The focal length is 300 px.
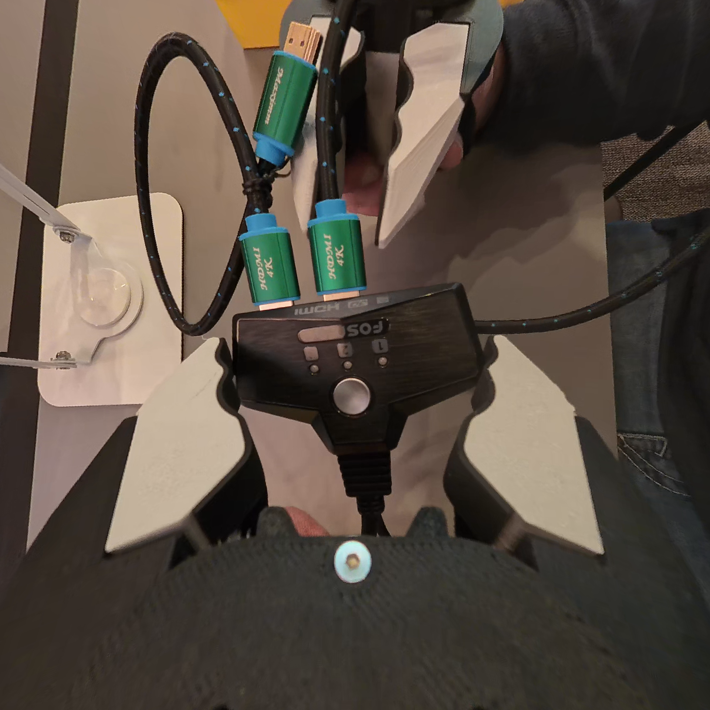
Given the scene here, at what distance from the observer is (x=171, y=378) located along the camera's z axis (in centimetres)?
9.6

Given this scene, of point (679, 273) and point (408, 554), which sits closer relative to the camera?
point (408, 554)

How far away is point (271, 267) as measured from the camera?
11.6cm

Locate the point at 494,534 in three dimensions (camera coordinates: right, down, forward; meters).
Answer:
(0.029, 0.038, 0.063)

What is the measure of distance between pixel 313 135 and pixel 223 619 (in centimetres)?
14.4

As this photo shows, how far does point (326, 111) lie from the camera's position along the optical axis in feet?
0.36

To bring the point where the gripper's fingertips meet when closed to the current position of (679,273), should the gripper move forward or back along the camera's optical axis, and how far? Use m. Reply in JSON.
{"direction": "forward", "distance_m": 0.133}

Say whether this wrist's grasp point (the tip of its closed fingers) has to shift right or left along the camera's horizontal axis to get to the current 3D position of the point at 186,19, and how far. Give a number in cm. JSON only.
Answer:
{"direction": "left", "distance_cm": 19.2}

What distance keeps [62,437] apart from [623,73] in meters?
0.59

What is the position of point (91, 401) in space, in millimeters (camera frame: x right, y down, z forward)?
(-279, 49, 315)

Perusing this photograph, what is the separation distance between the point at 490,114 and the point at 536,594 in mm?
305

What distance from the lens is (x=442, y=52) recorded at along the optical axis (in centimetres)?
12.0

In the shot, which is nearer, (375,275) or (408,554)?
(408,554)

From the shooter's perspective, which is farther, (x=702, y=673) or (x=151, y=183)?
(x=151, y=183)

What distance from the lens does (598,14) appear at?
19.8cm

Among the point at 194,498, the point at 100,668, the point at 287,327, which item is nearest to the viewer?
the point at 100,668

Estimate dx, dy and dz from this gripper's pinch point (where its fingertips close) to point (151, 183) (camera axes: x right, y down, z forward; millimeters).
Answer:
(-226, -179, 187)

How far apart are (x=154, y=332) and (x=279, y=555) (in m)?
0.33

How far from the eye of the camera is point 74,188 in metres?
0.34

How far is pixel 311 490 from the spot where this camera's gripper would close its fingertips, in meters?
0.20

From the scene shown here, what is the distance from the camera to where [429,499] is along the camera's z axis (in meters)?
0.27

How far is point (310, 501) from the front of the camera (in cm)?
28.2

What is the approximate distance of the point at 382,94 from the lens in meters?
0.15

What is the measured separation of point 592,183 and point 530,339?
0.505 feet

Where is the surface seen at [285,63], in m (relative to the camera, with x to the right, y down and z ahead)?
(-0.025, -0.106, 0.108)

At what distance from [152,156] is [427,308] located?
0.39 metres

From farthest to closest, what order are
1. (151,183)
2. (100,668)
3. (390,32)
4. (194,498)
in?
1. (151,183)
2. (390,32)
3. (194,498)
4. (100,668)
